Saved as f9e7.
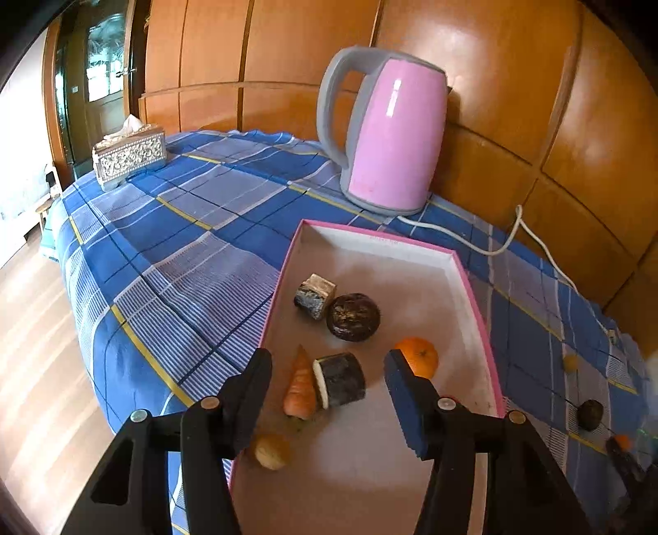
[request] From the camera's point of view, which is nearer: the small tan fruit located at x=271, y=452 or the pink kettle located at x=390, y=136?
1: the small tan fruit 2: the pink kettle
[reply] 1
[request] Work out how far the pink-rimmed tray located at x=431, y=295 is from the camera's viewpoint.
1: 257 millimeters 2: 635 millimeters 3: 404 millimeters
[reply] 1
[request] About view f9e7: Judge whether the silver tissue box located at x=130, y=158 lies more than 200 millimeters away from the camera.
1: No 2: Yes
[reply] 2
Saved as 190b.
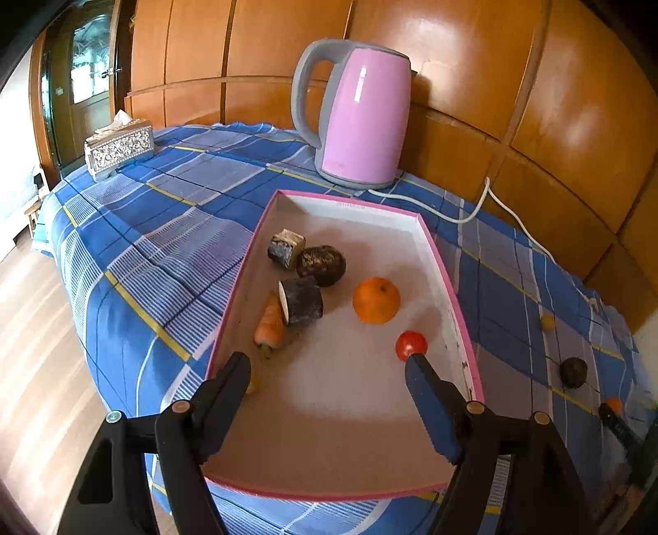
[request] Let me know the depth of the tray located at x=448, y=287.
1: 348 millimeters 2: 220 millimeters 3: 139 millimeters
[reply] 2
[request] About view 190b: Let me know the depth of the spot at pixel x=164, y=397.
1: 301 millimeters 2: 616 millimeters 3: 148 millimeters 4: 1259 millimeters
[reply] 3
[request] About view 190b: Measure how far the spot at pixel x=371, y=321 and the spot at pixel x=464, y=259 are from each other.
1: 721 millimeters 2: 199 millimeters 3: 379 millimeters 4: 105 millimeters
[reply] 2
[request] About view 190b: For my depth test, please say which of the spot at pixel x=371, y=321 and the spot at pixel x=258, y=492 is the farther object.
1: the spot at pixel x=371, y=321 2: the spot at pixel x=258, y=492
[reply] 1
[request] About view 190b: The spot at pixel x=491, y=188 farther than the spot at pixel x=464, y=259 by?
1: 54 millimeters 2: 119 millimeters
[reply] 2
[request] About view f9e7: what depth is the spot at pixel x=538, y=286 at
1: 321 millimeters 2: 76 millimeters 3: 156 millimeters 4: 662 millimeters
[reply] 1
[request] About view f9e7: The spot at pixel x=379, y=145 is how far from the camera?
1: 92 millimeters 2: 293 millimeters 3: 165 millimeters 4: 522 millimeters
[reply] 2
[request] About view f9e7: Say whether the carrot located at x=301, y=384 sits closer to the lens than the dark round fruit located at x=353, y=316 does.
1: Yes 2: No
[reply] 1
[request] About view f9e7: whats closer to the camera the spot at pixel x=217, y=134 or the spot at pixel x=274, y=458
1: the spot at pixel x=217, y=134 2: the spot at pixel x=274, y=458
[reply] 2
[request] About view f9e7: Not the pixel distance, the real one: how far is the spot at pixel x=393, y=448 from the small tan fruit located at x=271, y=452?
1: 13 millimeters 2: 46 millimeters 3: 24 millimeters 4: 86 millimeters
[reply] 4
